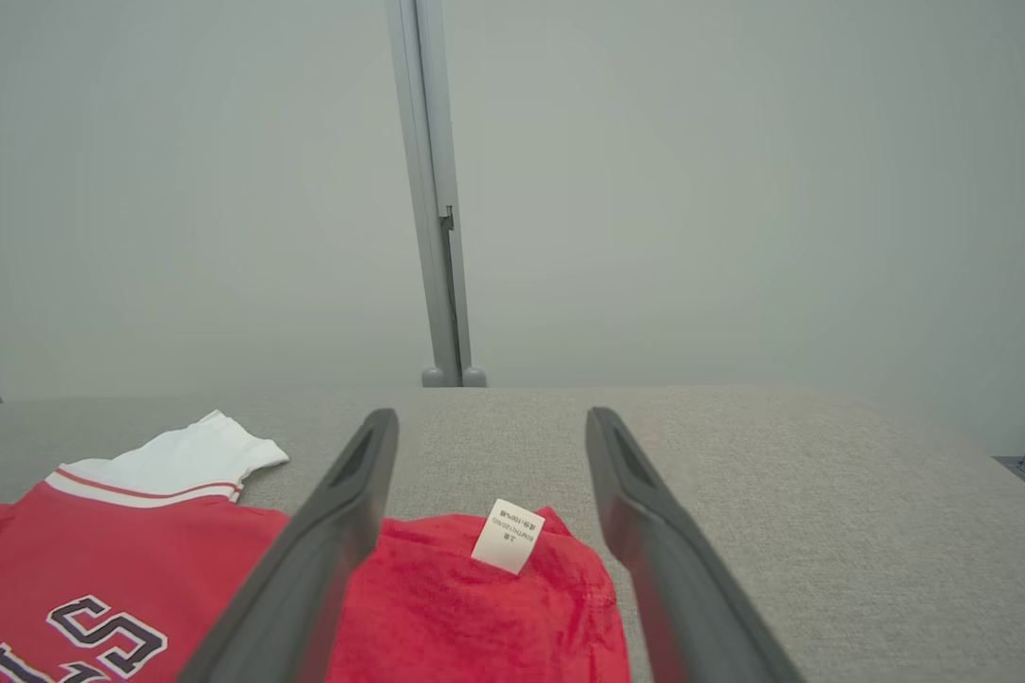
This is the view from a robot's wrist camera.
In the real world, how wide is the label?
1.0 inches.
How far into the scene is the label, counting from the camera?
8.8 inches.
